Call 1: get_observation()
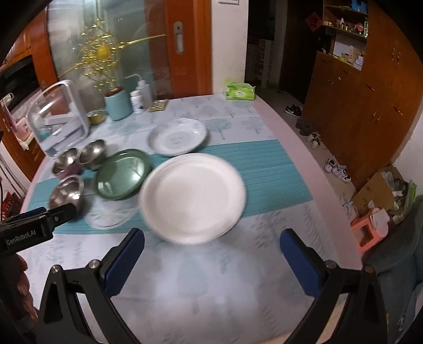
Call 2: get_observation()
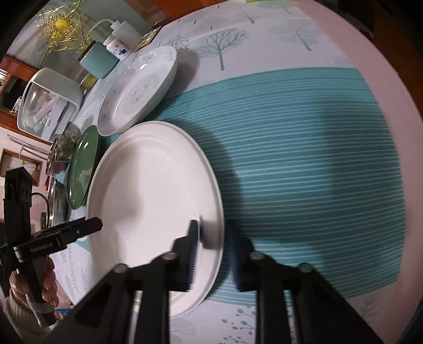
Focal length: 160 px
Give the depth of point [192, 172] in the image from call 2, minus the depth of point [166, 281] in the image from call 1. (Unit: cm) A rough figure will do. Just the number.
-11
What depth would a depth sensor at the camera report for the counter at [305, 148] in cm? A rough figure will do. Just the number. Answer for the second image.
12
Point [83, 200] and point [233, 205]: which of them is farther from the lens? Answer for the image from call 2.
point [83, 200]
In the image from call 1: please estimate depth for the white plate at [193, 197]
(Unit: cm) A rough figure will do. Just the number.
35
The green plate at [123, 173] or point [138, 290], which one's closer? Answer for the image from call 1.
point [138, 290]
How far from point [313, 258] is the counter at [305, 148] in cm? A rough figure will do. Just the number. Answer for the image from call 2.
9
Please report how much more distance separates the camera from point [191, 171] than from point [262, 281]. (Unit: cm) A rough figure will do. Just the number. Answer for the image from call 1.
15
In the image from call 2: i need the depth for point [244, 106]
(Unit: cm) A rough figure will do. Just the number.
15
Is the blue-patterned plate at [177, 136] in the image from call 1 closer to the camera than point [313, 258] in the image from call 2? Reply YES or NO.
NO
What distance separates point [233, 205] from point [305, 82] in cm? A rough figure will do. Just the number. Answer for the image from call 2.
14
